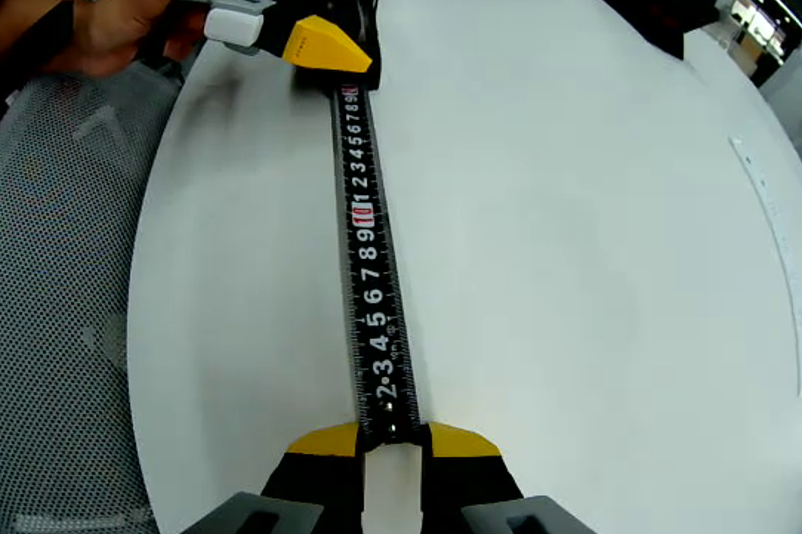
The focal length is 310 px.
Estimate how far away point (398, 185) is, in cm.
16.2
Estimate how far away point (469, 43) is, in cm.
20.2
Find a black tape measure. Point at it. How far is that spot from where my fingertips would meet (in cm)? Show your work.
Where the fingertips would meet: at (403, 411), depth: about 12.5 cm
Black tape measure: at (388, 416), depth: about 10.5 cm
Forward = object depth - fingertip depth = 10.5 - 12.5 = -2.0 cm
Right of the fingertips: about -0.6 cm
Down from the fingertips: about -0.8 cm
Straight-line distance = sqrt(forward^2 + right^2 + down^2) = sqrt((-2.0)^2 + (-0.6)^2 + (-0.8)^2) = 2.2 cm
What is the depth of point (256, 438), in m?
0.126
